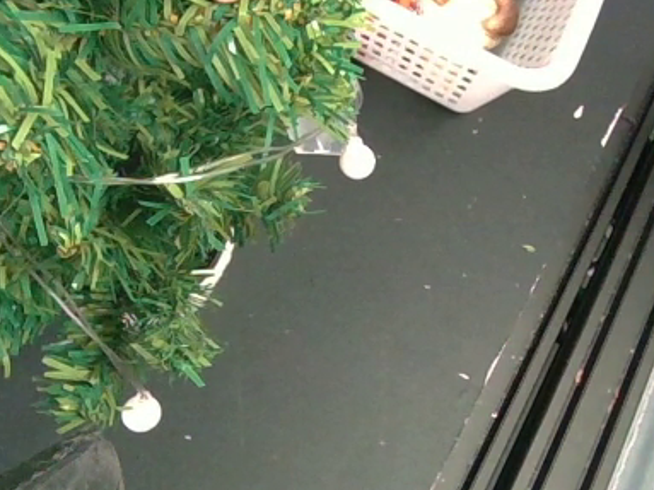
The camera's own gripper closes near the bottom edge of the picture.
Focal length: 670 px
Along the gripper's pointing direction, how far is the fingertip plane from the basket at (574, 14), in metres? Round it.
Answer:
0.38 m
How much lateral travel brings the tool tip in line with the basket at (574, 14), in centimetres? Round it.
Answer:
10 cm to the right
